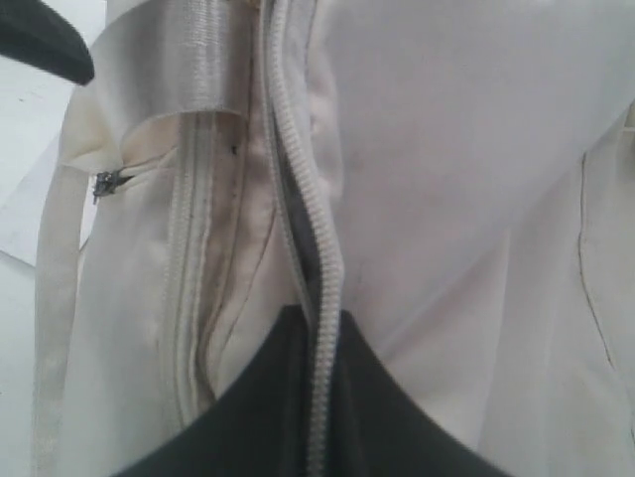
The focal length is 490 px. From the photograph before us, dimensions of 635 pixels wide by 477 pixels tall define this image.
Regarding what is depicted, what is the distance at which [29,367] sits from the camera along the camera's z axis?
25.5 centimetres

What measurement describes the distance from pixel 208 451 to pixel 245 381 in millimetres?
21

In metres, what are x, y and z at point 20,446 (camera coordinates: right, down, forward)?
(-0.146, 0.112, 0.243)

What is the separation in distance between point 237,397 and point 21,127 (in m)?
0.279

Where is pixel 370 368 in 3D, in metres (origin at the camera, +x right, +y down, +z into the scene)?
(0.010, 0.027, 0.090)

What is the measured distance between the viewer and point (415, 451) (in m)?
0.065

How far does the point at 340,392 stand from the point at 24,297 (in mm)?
243

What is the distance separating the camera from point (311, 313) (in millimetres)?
103

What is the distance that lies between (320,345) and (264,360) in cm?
1.1

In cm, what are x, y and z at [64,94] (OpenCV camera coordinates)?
(-15.5, -7.8, 30.5)

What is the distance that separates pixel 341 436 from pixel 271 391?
0.015 metres

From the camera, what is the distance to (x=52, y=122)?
29.7 centimetres

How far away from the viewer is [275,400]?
7.7 centimetres

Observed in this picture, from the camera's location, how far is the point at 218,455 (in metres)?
0.062

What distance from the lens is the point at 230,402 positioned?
0.251ft

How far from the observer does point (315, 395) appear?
85mm

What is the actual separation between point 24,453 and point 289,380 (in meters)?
0.229

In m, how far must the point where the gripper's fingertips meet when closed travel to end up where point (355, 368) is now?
0.032

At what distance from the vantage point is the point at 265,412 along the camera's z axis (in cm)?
7.4
